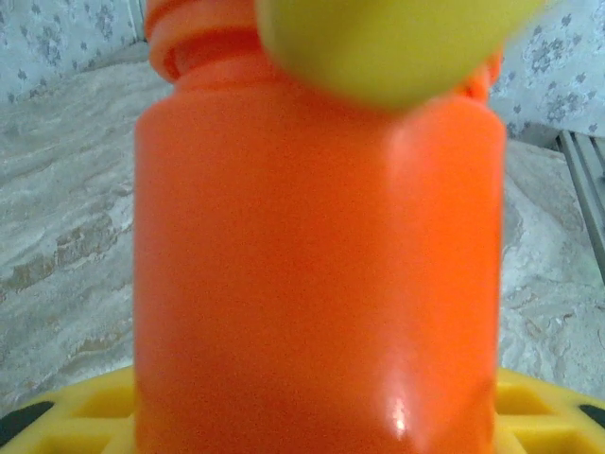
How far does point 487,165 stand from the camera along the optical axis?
0.174 ft

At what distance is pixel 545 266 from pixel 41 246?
1.574 feet

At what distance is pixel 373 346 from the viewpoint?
4.5 cm

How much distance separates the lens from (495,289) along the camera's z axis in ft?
0.187

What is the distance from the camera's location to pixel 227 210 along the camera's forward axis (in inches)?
1.83

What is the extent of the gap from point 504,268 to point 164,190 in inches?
15.19

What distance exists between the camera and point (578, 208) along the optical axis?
0.449 m

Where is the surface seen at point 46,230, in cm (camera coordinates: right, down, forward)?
(-23.7, 0.2, 33.4)

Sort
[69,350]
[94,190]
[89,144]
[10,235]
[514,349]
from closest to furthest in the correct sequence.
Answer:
[69,350] < [514,349] < [10,235] < [94,190] < [89,144]

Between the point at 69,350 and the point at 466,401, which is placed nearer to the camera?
the point at 466,401

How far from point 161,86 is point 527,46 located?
533 millimetres

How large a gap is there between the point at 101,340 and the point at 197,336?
0.269m

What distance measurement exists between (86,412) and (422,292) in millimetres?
59

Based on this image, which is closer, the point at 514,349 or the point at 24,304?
the point at 24,304

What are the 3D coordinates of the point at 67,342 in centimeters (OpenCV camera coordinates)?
(-17.4, 8.4, 26.6)

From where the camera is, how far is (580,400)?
0.201 feet

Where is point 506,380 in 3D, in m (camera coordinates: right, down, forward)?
(0.037, 0.028, 0.068)

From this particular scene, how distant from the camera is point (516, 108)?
1.929 feet

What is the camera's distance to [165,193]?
50 mm

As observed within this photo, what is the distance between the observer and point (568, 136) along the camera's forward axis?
0.575 metres

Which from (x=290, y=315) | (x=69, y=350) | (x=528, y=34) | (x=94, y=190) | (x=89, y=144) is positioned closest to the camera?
(x=290, y=315)

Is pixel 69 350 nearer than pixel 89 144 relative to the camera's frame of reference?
Yes
